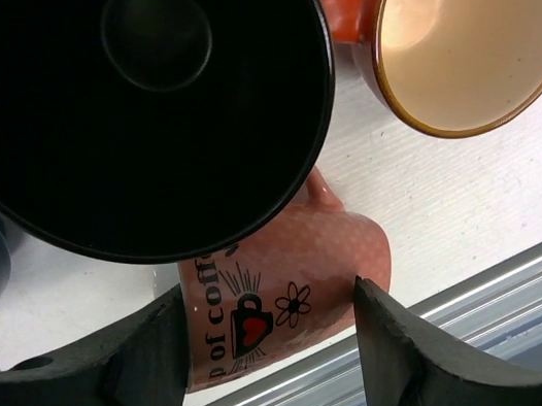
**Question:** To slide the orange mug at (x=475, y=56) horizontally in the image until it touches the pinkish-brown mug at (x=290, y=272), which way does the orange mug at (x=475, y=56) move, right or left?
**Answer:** Left.

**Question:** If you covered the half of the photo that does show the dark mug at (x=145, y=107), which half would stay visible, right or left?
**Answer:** Right.

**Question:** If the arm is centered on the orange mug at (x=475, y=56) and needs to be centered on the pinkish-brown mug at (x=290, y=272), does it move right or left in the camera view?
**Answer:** Left.

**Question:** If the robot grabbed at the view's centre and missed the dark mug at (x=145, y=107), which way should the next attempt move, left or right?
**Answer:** Left.

